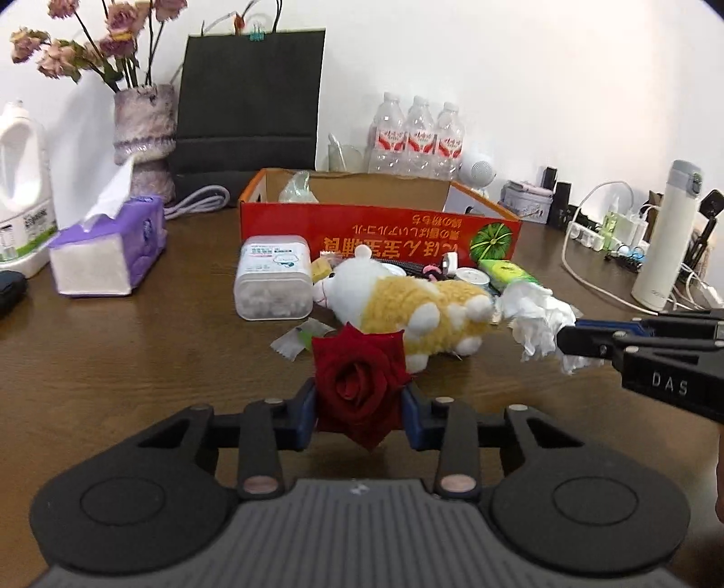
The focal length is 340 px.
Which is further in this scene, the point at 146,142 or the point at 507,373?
the point at 146,142

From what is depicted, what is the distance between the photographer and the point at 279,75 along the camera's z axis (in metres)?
0.453

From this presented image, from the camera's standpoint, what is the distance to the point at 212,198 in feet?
1.630

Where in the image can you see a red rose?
(357, 384)

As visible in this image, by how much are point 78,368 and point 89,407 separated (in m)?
0.047

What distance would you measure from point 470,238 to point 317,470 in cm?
30.1

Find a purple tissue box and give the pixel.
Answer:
(106,251)

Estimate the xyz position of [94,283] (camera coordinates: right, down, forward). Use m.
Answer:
(-0.260, -0.019, 0.255)

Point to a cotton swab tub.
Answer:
(273, 282)

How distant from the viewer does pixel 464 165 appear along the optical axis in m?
0.634

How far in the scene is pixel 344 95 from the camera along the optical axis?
0.578 meters

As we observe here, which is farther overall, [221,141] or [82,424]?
[221,141]

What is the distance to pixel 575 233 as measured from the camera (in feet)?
2.030

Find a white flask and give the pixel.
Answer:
[663,253]

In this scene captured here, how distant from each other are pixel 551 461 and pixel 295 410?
77mm

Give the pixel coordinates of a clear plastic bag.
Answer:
[296,187]

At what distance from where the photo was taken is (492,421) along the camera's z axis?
91mm

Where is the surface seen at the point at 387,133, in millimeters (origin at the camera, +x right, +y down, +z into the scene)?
(50, -320, 580)

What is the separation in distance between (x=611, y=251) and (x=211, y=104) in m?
0.823

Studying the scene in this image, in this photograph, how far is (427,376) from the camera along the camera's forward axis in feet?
0.750

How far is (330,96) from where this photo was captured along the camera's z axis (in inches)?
22.64

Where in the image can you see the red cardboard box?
(380,230)

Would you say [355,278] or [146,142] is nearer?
[355,278]
